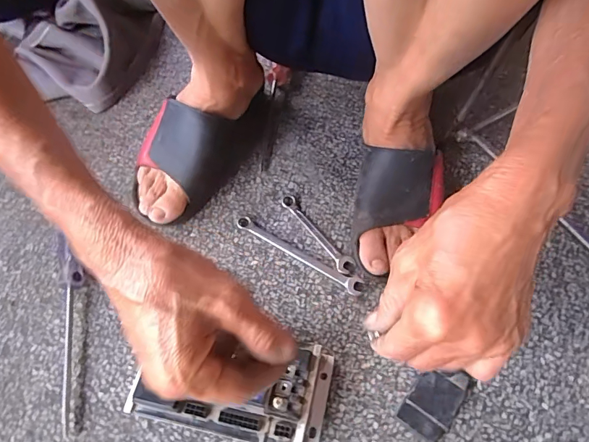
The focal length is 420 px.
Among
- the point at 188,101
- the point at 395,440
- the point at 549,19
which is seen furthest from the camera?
the point at 188,101

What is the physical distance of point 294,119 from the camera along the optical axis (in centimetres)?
55.8

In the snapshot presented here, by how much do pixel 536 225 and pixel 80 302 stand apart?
0.417 metres

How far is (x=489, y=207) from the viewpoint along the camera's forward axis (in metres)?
0.219

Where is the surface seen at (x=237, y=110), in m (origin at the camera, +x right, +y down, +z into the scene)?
(-0.062, -0.120, 0.480)

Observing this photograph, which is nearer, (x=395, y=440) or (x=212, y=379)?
(x=212, y=379)

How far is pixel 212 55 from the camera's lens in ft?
1.349

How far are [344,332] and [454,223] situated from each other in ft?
0.702

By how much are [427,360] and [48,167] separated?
23.0cm

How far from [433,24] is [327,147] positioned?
251 millimetres

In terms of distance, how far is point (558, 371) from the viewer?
1.244ft

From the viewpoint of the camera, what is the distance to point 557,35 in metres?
0.263

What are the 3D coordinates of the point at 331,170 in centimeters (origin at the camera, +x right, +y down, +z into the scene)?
(4.4, -5.9, 51.2)

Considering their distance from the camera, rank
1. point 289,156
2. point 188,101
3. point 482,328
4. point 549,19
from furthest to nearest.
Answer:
point 289,156, point 188,101, point 549,19, point 482,328

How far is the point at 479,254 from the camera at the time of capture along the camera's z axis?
0.213 metres

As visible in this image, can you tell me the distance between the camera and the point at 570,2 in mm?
264

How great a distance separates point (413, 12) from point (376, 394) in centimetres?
30.8

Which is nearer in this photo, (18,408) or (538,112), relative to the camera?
(538,112)

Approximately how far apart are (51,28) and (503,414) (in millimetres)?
693

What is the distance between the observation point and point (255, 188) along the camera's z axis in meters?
0.502

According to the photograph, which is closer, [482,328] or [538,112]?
[482,328]

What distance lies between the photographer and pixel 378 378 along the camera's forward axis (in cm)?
38.3

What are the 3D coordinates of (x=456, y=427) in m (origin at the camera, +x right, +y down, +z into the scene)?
(0.144, 0.183, 0.357)
